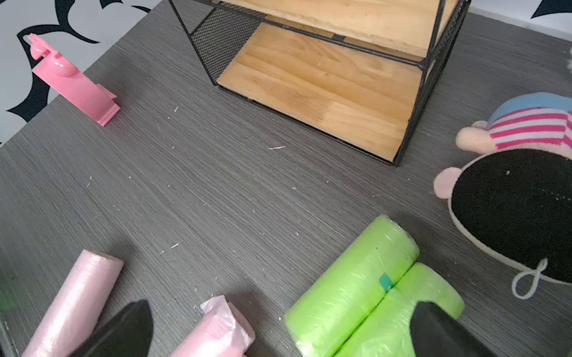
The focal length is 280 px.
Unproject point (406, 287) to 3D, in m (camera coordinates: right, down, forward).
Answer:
(0.106, 0.088, 0.257)

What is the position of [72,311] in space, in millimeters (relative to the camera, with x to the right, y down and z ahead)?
(-229, 132, 316)

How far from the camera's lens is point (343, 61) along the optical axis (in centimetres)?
39.7

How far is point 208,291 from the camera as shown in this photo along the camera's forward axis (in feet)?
1.093

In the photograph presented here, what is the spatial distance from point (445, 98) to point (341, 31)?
0.217 metres

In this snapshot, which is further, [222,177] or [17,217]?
[17,217]

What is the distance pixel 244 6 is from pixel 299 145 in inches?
6.81

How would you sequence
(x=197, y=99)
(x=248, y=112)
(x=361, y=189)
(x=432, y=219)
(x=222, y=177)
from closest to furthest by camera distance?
(x=432, y=219), (x=361, y=189), (x=222, y=177), (x=248, y=112), (x=197, y=99)

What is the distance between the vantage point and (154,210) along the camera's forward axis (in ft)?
1.278

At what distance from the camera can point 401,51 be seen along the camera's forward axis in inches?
7.97

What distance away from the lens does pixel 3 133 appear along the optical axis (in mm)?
556

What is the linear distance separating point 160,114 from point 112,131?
0.282 feet

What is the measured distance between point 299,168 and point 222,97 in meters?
0.177

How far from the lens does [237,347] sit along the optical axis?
0.884ft

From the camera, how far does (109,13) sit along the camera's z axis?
1.898 ft

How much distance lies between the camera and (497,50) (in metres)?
0.374

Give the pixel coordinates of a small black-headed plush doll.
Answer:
(540, 205)

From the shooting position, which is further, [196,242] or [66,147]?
[66,147]
